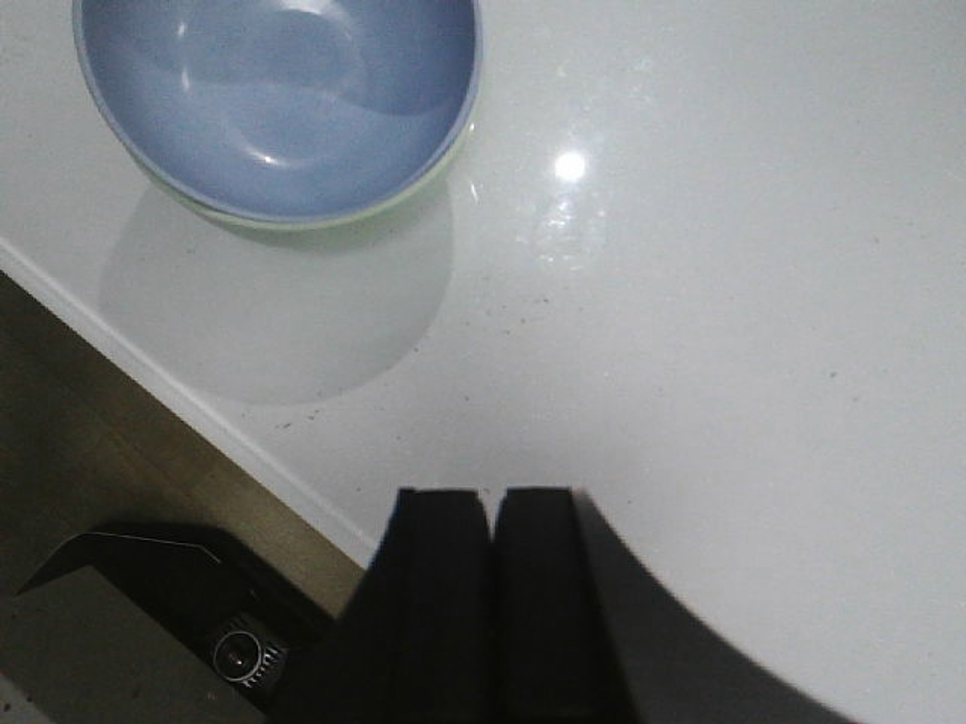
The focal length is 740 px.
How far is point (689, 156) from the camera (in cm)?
33.7
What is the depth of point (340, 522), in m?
0.28
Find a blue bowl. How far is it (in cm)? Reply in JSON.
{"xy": [276, 112], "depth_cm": 33.1}
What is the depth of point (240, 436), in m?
0.29
